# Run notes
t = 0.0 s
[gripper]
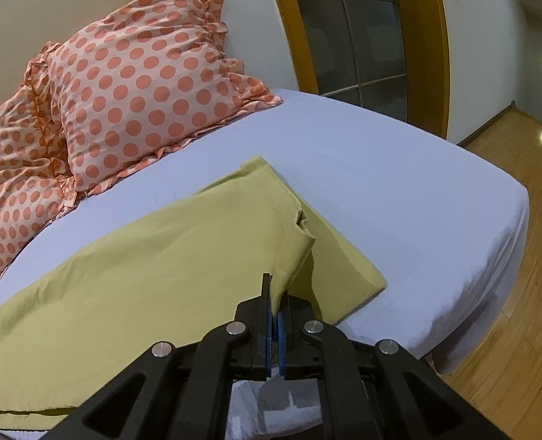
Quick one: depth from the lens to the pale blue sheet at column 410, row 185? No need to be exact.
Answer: 0.17 m
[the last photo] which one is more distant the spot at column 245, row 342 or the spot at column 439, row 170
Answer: The spot at column 439, row 170
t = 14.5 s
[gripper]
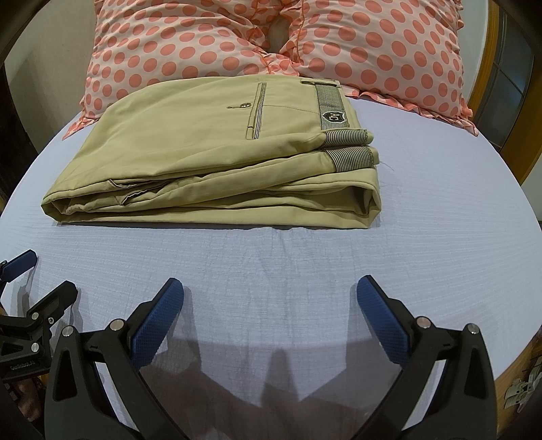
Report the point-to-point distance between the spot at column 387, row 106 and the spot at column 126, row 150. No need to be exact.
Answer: 0.36 m
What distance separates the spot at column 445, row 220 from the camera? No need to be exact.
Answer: 0.14 m
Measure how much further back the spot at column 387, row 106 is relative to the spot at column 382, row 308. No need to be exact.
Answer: 0.18 m
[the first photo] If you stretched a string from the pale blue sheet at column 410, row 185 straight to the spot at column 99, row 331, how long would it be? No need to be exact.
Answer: 0.27 m
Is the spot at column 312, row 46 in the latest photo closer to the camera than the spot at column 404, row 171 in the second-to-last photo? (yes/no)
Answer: No
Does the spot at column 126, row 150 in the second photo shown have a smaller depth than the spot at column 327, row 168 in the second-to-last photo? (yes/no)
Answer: Yes
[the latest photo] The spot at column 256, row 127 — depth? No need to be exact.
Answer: 0.16 m
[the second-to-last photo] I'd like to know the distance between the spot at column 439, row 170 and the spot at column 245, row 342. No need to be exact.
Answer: 0.21 m
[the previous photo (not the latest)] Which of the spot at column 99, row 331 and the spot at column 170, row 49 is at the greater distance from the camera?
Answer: The spot at column 170, row 49
